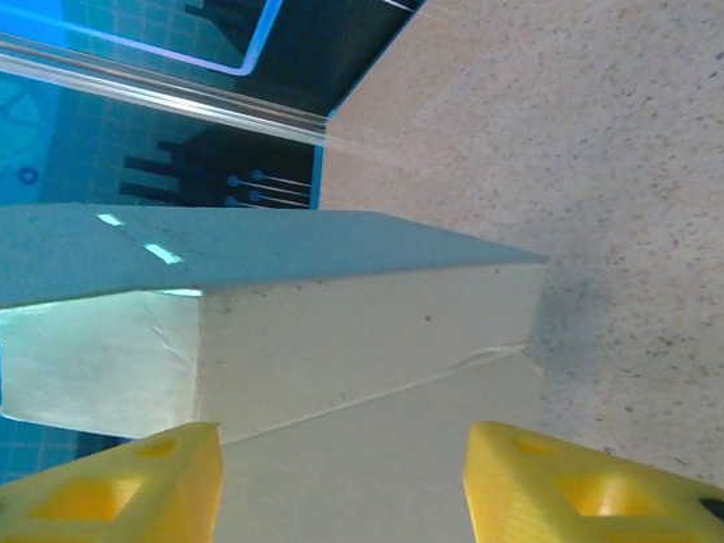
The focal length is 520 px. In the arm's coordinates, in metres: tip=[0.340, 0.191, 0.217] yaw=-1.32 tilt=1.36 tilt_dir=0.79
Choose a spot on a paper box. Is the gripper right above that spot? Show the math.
Paper box: pixel (305, 318)
Where the gripper would land: right of the image
Offset right in the image ≈ -0.023 m
Offset up in the image ≈ 0.036 m
Image right, in the arm's axes = (cos(yaw), sin(yaw)) = (cos(-1.32), sin(-1.32)) = (0.248, -0.969)
Image up, in the arm's axes = (-sin(yaw), cos(yaw)) = (0.969, 0.248)
Move = offset right · image right + offset up · image up = -0.023 · (0.248, -0.969) + 0.036 · (0.969, 0.248) = (0.029, 0.031) m
Goal = tip + move = (0.340, 0.191) + (0.029, 0.031) = (0.369, 0.222) m
Distance to move = √(0.029² + 0.031²) = 0.042 m
Lined up (within 0.02 m)? 0.042 ≥ 0.02, so no
